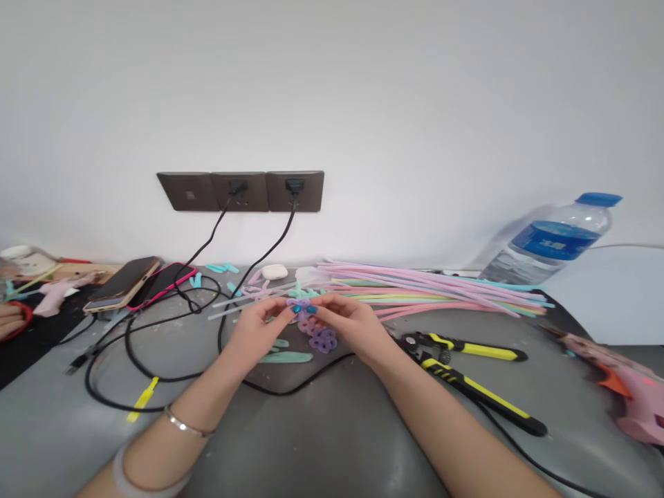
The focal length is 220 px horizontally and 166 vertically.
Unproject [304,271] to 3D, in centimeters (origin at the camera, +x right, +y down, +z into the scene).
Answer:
(-5.9, 6.0, 43.6)

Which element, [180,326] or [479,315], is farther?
[479,315]

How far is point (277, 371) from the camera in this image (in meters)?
0.279

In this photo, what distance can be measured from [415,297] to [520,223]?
221 mm

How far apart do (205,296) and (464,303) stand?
43.8 centimetres

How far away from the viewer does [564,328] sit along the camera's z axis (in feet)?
1.374

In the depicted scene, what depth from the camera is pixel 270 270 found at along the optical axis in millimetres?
414

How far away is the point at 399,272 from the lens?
0.414m

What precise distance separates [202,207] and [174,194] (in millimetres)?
49

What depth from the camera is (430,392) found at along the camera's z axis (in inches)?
9.62

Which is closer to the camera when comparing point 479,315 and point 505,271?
point 479,315

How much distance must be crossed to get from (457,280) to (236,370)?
14.20 inches

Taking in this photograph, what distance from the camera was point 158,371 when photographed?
24.4cm

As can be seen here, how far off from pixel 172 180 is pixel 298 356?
0.394m

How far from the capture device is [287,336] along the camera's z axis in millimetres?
320

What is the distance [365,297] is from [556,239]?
27.1cm

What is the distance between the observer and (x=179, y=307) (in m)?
0.341

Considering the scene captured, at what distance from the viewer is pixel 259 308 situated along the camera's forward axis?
0.904ft

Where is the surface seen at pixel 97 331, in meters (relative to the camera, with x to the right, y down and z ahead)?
(-0.392, 0.186, 0.279)

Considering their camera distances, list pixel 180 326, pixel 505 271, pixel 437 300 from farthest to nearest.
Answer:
pixel 505 271
pixel 437 300
pixel 180 326

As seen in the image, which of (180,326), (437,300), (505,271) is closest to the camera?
(180,326)

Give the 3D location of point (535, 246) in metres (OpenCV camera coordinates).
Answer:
(0.286, -0.005, 0.397)

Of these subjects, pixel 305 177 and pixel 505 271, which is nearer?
pixel 305 177
